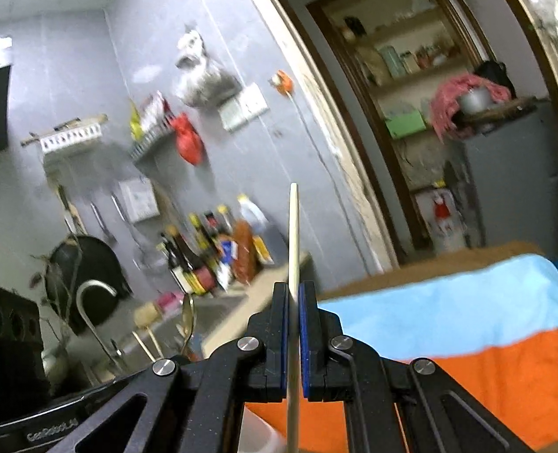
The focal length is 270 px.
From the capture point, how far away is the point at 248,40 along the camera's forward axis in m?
0.67

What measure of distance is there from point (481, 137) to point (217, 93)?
3.048ft

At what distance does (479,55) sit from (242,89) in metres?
1.58

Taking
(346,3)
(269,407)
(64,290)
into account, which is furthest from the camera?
(346,3)

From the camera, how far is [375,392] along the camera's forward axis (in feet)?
0.19

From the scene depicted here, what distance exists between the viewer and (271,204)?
0.88 meters

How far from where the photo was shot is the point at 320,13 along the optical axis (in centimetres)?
152.0

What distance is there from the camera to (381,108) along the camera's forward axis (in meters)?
1.74

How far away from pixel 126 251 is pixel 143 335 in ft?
1.05

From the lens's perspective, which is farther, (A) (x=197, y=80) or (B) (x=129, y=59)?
(B) (x=129, y=59)

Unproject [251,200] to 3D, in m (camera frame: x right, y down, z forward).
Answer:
(-0.094, -0.087, 0.911)

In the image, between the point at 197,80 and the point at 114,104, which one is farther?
the point at 114,104

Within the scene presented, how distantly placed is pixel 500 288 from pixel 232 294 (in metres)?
0.71

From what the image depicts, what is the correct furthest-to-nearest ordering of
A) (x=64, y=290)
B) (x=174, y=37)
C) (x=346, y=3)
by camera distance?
(x=346, y=3)
(x=174, y=37)
(x=64, y=290)

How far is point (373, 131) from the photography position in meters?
1.72

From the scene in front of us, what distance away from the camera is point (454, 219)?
4.566 ft

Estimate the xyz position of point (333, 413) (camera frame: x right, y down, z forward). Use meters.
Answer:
(0.066, 0.236, 0.276)

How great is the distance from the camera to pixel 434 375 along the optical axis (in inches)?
2.40

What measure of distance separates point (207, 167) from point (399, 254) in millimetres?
742

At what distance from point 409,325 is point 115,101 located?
1.31 meters

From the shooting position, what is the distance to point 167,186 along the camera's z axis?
3.592ft

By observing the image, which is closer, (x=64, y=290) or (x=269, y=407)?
(x=269, y=407)

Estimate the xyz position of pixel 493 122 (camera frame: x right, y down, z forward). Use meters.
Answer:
(0.841, -0.408, 0.757)
